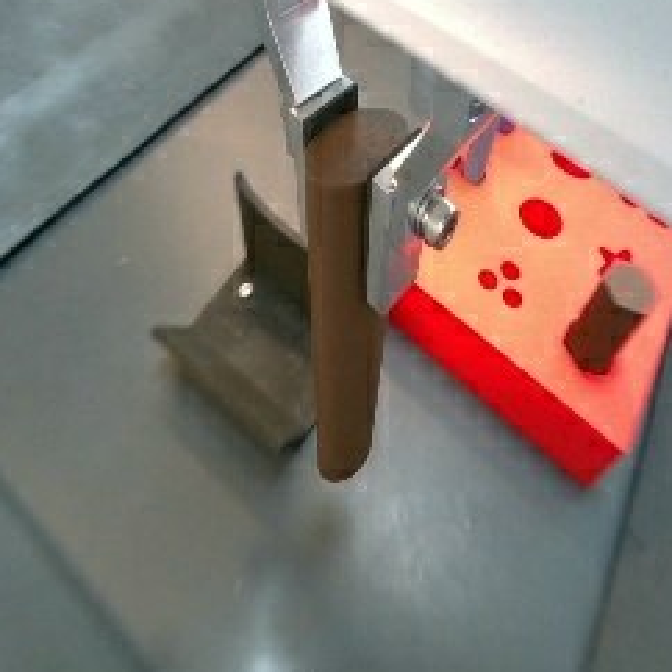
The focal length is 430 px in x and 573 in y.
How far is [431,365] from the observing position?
0.348m

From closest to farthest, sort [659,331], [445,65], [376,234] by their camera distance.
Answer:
[445,65]
[376,234]
[659,331]

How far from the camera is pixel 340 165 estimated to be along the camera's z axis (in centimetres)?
12.3

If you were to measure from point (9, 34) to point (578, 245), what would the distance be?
1.669ft

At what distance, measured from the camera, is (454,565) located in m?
0.283

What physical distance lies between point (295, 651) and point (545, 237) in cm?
31.1

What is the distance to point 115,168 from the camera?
0.431 meters

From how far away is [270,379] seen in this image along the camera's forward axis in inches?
13.00

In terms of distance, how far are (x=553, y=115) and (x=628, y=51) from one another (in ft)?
0.036

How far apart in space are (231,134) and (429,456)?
0.327 meters

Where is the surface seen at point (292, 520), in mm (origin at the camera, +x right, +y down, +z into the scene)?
(-29, 93, 292)

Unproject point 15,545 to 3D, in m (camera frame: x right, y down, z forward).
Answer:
(-0.198, 0.097, 0.265)

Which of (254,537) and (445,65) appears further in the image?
(254,537)

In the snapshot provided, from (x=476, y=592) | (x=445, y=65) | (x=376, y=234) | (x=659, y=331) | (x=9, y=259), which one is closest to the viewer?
(x=445, y=65)

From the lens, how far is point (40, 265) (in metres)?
0.379

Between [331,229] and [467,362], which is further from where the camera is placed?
[467,362]

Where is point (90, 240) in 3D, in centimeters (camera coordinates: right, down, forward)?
(-22.4, -6.6, 39.3)

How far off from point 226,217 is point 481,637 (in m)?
0.329

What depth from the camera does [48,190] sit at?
1.298 ft

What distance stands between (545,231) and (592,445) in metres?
0.150

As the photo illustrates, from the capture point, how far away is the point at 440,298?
12.34 inches

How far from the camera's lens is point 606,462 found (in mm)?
281

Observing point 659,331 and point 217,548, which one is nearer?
point 217,548
